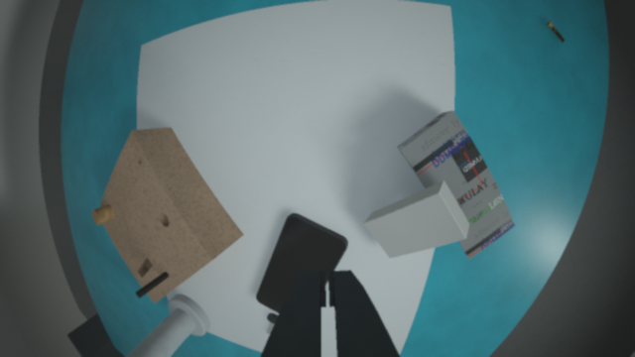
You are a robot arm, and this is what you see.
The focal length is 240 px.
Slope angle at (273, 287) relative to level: 0 degrees
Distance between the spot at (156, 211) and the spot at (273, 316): 8.4 inches
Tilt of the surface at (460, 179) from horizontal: 0 degrees
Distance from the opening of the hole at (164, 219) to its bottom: 0.3 inches
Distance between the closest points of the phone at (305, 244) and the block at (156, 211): 1.7 inches
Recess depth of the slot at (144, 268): 0.8 inches
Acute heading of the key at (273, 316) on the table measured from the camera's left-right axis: 71 degrees
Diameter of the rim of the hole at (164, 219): 0.7 inches
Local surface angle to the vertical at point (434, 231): 59 degrees
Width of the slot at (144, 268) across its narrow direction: 0.5 inches
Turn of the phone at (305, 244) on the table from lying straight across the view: 67 degrees
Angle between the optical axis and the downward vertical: 18 degrees
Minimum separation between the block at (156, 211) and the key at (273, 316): 4.4 inches
